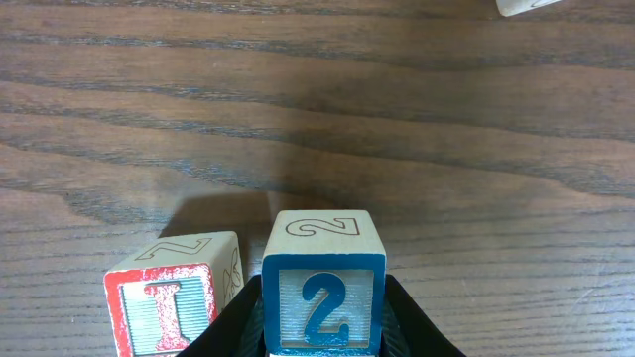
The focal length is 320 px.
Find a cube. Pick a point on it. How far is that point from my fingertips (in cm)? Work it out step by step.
Where the fingertips would meet: at (316, 292), depth ≈ 9.5 cm
Cube: at (324, 253), depth ≈ 7.7 cm
Ahead = object depth - fingertip depth = 7.7 - 9.5 = -1.8 cm
Right of the fingertips ≈ 0.2 cm
Down from the fingertips ≈ -1.6 cm
Straight-line distance = √(ahead² + right² + down²) = √((-1.8)² + 0.2² + (-1.6)²) = 2.4 cm
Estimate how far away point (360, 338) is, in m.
0.079
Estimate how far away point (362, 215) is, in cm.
10.1
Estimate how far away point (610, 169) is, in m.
0.117
